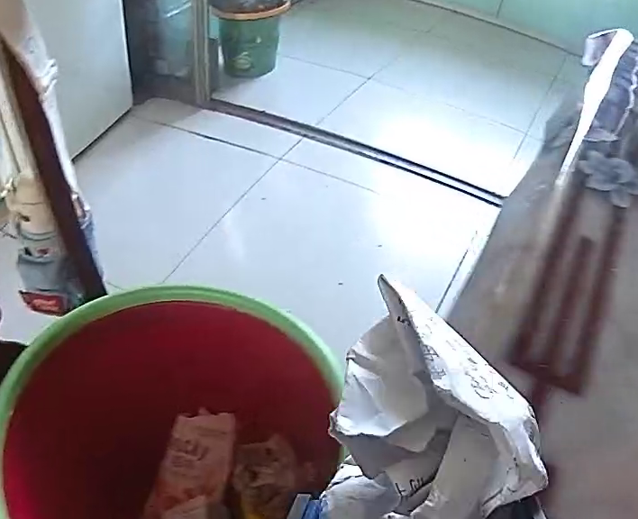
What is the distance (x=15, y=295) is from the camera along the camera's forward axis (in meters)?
1.242

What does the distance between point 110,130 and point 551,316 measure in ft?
5.588

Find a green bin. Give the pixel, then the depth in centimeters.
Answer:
[247, 31], 180.3 centimeters

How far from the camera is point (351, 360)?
11.2 centimetres

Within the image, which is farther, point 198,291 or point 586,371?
point 198,291

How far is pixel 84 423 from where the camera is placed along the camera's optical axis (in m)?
0.396

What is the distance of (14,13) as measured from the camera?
388 mm

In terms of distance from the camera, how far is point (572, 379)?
257 mm

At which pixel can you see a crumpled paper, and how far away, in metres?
[434,454], 0.097 metres

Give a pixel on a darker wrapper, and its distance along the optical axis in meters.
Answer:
[263,481], 0.434 meters

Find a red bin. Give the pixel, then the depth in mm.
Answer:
(119,454), 435 mm

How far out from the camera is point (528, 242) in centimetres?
32.7

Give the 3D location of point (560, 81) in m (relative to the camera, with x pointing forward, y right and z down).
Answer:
(2.119, 0.976, -0.801)

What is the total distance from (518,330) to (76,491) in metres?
0.359

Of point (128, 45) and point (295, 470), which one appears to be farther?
point (128, 45)

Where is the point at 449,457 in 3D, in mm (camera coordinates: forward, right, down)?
(93, 23, 35)

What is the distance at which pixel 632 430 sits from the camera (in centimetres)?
23.7

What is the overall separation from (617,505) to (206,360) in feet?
1.020

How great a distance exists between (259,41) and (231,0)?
0.190 m

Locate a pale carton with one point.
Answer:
(182,517)

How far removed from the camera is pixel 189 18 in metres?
1.605

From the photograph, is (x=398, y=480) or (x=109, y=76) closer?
(x=398, y=480)
